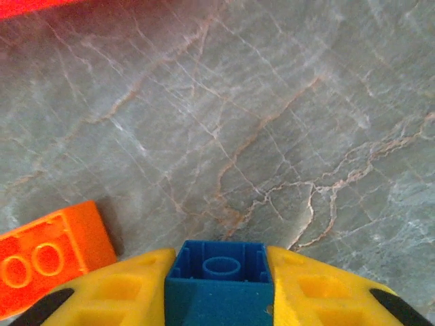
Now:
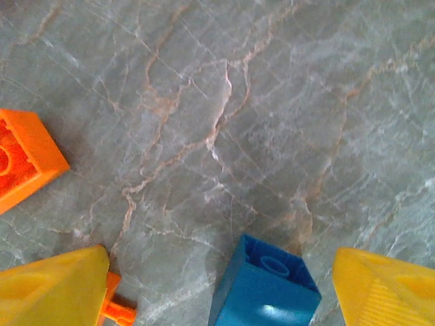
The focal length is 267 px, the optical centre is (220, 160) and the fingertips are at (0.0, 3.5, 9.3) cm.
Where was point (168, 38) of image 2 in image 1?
[249, 146]
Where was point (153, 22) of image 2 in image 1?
[236, 125]
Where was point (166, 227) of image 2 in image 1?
out of view
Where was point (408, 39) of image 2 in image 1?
out of view
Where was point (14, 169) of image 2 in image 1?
[64, 271]
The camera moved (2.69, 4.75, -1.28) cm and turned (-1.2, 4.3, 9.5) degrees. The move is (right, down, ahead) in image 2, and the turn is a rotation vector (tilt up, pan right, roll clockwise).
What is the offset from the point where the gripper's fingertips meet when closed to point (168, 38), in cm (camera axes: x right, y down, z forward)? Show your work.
Same point in image 1: (249, 146)
Lens distortion: small
Corrected for the turn = (249, 146) rotated by (1.2, -4.3, -9.5) degrees = (226, 138)
Shift in y = 138 − 38 = 100 px
Pixels from centre = 138 − 160 = -22 px
Depth = (focal length × move down − pixels from centre × move ahead) ÷ shift = (267 × 4.75 − (-22) × (-1.28)) ÷ 100 = (1268.25 − 28.16) ÷ 100 = 1240.09 ÷ 100 = 12.4 cm
Right of the camera = (x − centre x) × depth ÷ focal length = (168 − 220) × 12.4 ÷ 267 = -2.4 cm
Down from the camera = (y − centre y) × depth ÷ focal length = (38 − 160) × 12.4 ÷ 267 = -5.7 cm
Offset = (right, down, depth) − fingertips = (-2.4, -5.7, 12.4) − (0.0, 3.5, 9.3) = (-2.4, -9.2, 3.1) cm
Between the fingers? no
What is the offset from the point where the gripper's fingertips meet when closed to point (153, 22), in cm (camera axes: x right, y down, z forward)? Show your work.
Same point in image 1: (236, 125)
Lens distortion: small
Corrected for the turn = (236, 125) rotated by (1.2, -4.3, -9.5) degrees = (210, 119)
Shift in y = 119 − 22 = 97 px
Pixels from centre = 119 − 160 = -41 px
Depth = (focal length × move down − pixels from centre × move ahead) ÷ shift = (267 × 4.75 − (-41) × (-1.28)) ÷ 97 = (1268.25 − 52.48) ÷ 97 = 1215.77 ÷ 97 = 12.5 cm
Right of the camera = (x − centre x) × depth ÷ focal length = (153 − 220) × 12.5 ÷ 267 = -3.1 cm
Down from the camera = (y − centre y) × depth ÷ focal length = (22 − 160) × 12.5 ÷ 267 = -6.5 cm
Offset = (right, down, depth) − fingertips = (-3.1, -6.5, 12.5) − (0.0, 3.5, 9.3) = (-3.1, -10.0, 3.2) cm
Between the fingers? no
